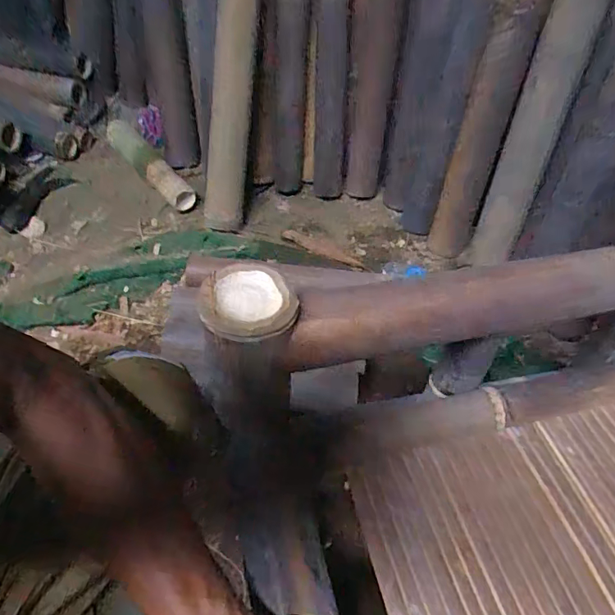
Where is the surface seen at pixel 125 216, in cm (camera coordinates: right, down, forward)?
(-40.6, -20.3, 108.3)

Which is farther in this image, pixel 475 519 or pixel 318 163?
pixel 318 163

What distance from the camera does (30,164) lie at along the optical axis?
44.69 inches

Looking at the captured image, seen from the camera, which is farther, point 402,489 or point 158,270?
point 158,270

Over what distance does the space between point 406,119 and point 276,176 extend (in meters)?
0.387

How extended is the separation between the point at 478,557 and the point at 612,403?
0.746ft

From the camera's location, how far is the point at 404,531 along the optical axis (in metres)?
0.398

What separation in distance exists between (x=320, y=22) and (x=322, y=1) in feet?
0.163

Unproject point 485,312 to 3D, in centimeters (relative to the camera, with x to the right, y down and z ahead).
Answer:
(15.5, 0.5, 42.1)

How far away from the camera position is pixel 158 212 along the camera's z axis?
1.098 m

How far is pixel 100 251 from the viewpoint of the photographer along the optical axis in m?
1.004

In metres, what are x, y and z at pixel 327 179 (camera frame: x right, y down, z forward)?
(0.047, -0.299, 1.136)

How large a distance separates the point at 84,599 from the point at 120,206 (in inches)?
32.10

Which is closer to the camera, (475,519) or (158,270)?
(475,519)

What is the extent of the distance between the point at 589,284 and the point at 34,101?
1260mm

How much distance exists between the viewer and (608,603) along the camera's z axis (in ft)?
1.251

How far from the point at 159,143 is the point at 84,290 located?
1.636 ft

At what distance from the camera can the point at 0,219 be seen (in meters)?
0.994

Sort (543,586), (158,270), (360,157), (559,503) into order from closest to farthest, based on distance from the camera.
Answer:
(543,586) < (559,503) < (158,270) < (360,157)

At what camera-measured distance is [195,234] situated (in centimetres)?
102.7

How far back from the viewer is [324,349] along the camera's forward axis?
1.222 ft

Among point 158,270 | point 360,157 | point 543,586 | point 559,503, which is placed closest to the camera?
point 543,586

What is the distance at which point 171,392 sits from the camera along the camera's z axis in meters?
0.407
